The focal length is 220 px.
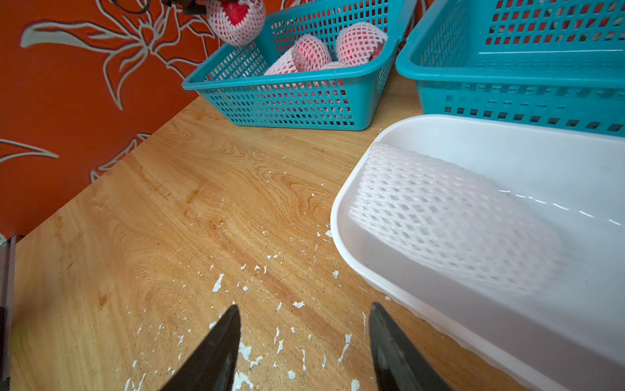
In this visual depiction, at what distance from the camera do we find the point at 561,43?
0.288m

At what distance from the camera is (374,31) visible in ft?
1.139

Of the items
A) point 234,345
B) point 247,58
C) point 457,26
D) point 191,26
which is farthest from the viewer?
point 191,26

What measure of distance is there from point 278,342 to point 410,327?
0.373 ft

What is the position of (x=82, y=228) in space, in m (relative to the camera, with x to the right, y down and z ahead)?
(-0.417, 0.067, 0.408)

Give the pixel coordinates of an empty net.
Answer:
[439,217]

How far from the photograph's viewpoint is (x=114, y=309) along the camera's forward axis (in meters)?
0.275

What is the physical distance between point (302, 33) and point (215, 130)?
0.270 m

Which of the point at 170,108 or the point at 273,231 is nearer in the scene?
the point at 273,231

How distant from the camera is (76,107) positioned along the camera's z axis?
1.624 feet

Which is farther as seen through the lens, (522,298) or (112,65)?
(112,65)

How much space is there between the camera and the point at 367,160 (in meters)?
0.200

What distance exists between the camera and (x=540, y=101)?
16.7cm

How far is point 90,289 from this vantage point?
309 millimetres

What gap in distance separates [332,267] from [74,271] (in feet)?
1.345

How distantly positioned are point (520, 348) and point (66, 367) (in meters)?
0.438

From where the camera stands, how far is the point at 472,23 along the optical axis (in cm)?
31.8

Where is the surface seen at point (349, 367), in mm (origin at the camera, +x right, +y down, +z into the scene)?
(35, 130, 172)
